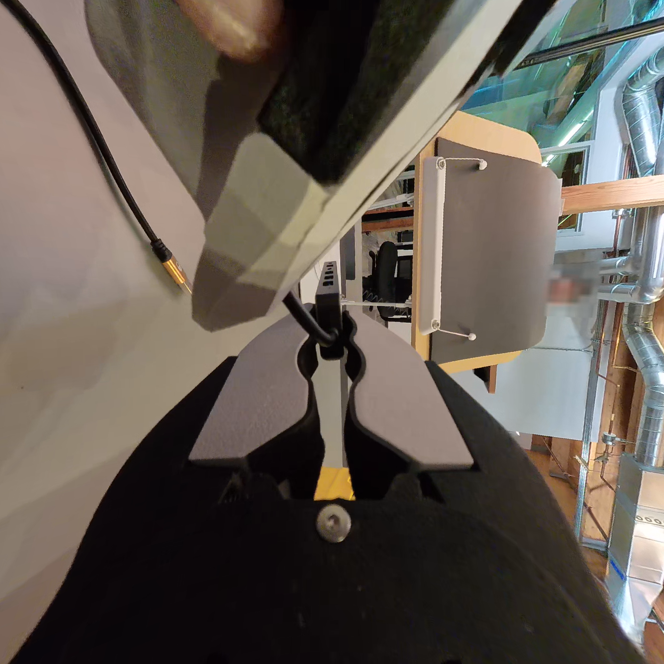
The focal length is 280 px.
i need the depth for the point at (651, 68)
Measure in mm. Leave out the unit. 2303
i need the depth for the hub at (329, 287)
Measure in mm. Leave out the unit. 119
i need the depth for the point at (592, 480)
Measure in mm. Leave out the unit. 4051
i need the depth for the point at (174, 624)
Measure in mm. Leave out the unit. 39
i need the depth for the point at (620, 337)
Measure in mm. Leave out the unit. 3211
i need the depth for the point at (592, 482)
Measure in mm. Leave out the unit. 4060
